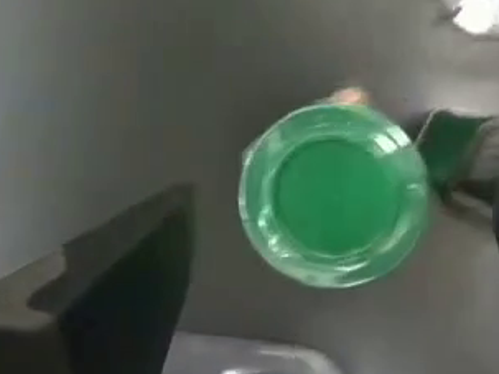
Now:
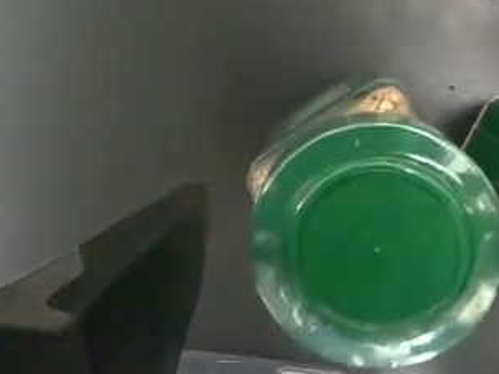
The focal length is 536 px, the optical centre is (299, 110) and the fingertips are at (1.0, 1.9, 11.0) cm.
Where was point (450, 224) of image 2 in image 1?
[382, 177]
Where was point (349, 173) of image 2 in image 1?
[311, 141]
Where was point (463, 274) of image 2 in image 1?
[392, 214]
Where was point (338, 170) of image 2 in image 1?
[303, 139]
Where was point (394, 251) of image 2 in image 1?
[343, 198]
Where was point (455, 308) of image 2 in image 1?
[385, 241]
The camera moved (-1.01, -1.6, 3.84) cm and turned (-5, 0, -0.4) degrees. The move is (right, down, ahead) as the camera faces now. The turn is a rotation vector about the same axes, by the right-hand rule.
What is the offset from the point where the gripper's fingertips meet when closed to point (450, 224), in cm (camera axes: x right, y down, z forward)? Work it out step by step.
In image 1: (382, 177)
Lens distortion: small
With the camera's turn undone = (382, 177) rotated by (5, 0, 0.4) degrees = (381, 130)
Shift in y = 130 - 224 = -94 px
Pixels from centre = 130 - 110 = 20 px
Depth = (focal length * move down - pixels from centre * move ahead) / shift = (536 * (-1.6) - 20 * 3.84) / (-94) = (-857.6 - 76.8) / (-94) = -934.4 / (-94) = 9.9 cm
Right of the camera = (x - centre x) * depth / focal length = (450 - 299) * 9.9 / 536 = 2.8 cm
Down from the camera = (y - centre y) * depth / focal length = (224 - 110) * 9.9 / 536 = 2.1 cm
From the fingertips = (right, down, depth) - fingertips = (2.8, 2.1, 9.9) - (1.0, 1.9, 11.0) = (1.8, 0.2, -1.1) cm
Between the fingers? yes
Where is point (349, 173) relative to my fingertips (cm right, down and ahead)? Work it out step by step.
In image 1: (311, 141)
Lens distortion: small
With the camera's turn undone = (311, 141) rotated by (5, 0, 0.4) degrees = (311, 94)
Shift in y = 94 - 173 = -79 px
Pixels from centre = 94 - 110 = -16 px
Depth = (focal length * move down - pixels from centre * move ahead) / shift = (536 * (-1.6) - (-16) * 3.84) / (-79) = (-857.6 - (-61.44)) / (-79) = -796.16 / (-79) = 10.1 cm
Right of the camera = (x - centre x) * depth / focal length = (349 - 299) * 10.1 / 536 = 0.9 cm
Down from the camera = (y - centre y) * depth / focal length = (173 - 110) * 10.1 / 536 = 1.2 cm
From the fingertips = (right, down, depth) - fingertips = (0.9, 1.2, 10.1) - (1.0, 1.9, 11.0) = (-0.1, -0.7, -0.9) cm
Between the fingers? yes
